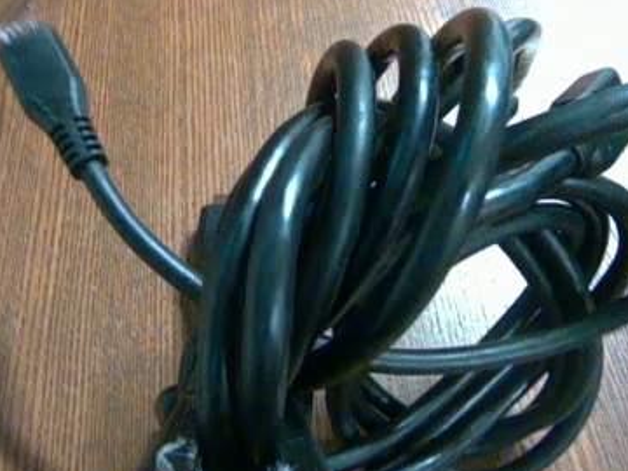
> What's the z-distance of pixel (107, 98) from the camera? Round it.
22cm
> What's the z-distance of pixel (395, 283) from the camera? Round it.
8cm
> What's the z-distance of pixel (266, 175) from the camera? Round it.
8cm
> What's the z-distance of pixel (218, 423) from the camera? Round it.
8cm
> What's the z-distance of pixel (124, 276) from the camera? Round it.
18cm
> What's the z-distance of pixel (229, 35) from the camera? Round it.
24cm
